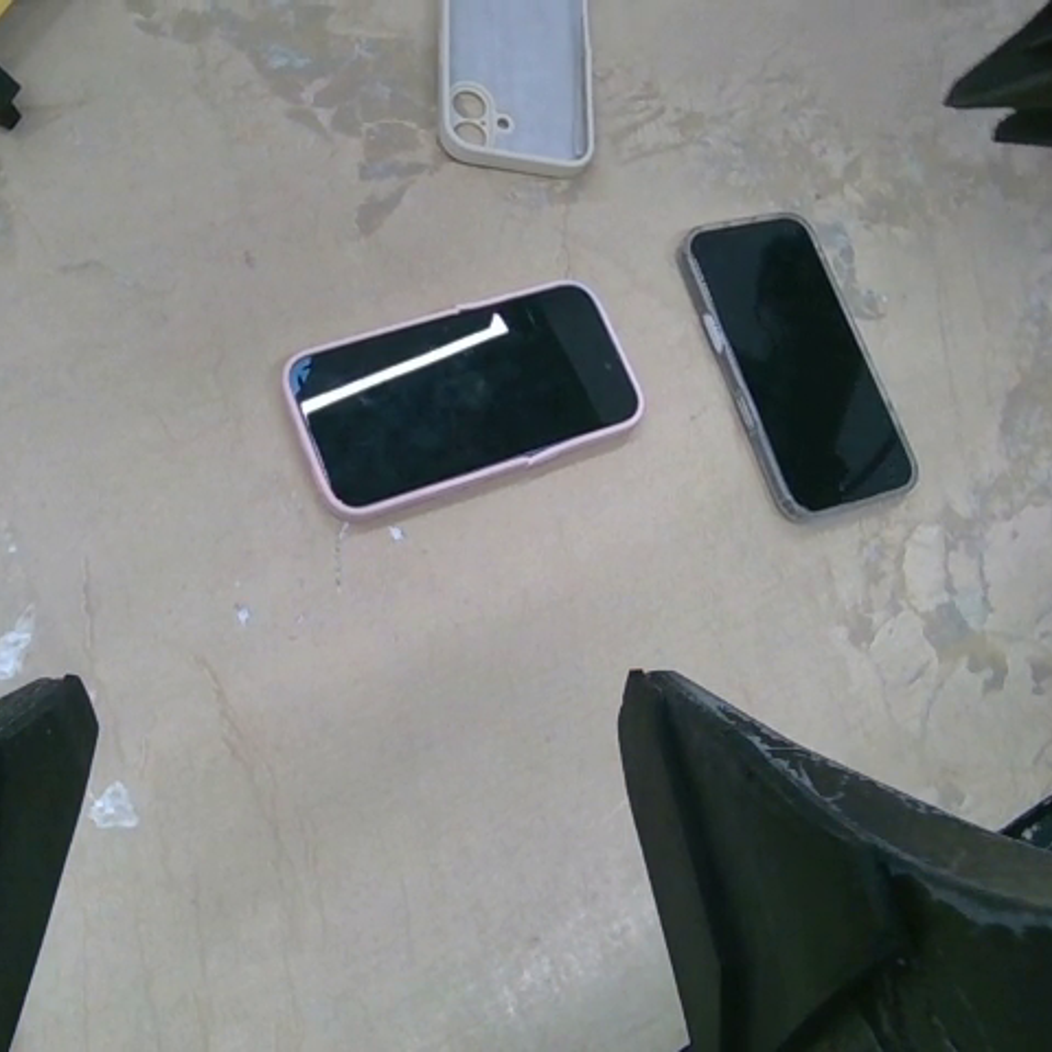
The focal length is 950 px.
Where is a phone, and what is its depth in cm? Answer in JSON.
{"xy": [816, 415], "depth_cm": 43.8}
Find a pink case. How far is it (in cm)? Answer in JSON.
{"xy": [437, 492], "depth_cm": 38.8}
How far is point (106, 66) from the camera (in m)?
0.42
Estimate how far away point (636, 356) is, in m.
0.44
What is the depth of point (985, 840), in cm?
8.2
